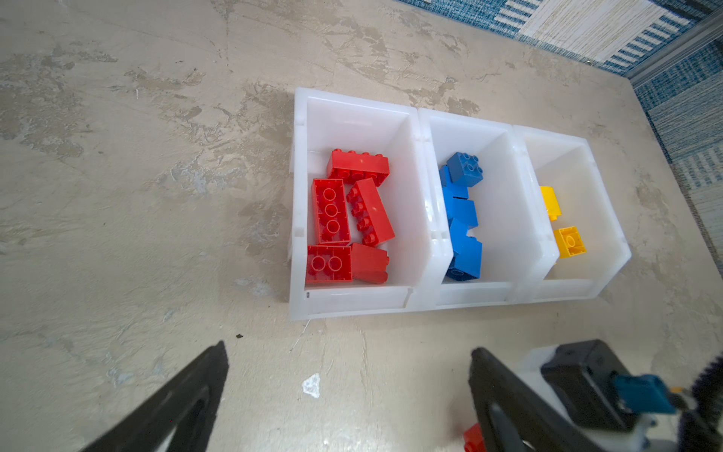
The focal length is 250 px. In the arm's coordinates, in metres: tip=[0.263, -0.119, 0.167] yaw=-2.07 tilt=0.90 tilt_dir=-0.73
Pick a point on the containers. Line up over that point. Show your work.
Containers: pixel (352, 302)
Going straight down, the gripper lands at: (300, 347)
Offset right in the image: about 0.036 m
Offset up in the image: about 0.034 m
Image right, in the arm's axes = (cos(yaw), sin(yaw)) = (cos(-2.07), sin(-2.07)) = (-0.479, -0.878)
Image up, in the arm's axes = (-sin(yaw), cos(yaw)) = (0.878, -0.479)
Move = offset right * image right + offset up * image up = 0.036 * (-0.479, -0.878) + 0.034 * (0.878, -0.479) = (0.013, -0.048) m
Target = tip + move = (0.263, -0.119) + (0.013, -0.048) = (0.276, -0.167) m
Length of the move = sqrt(0.013^2 + (-0.048)^2) = 0.050 m
Already lined up (within 0.02 m)? 0.050 >= 0.02, so no
